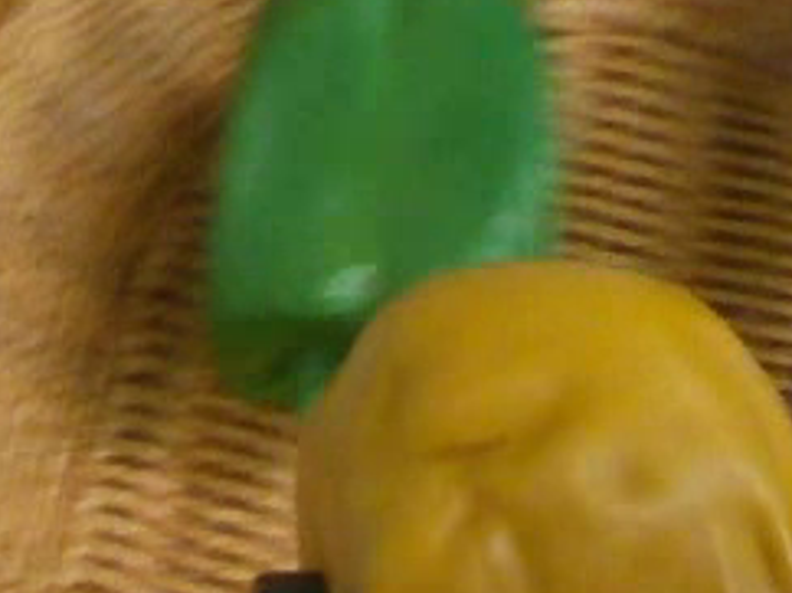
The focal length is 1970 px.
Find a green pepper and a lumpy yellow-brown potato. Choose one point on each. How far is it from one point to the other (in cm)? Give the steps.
Green pepper: pixel (381, 162), depth ≈ 34.5 cm
Lumpy yellow-brown potato: pixel (587, 584), depth ≈ 15.1 cm
Difference across the image ≈ 4.8 cm
Depth difference = 34.5 - 15.1 = 19.4 cm
Distance = √(difference across the image² + depth difference²) = √(4.8² + 19.4²) = 20.0 cm
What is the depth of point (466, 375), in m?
0.162
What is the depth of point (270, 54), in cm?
35.6
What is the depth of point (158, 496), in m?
0.393
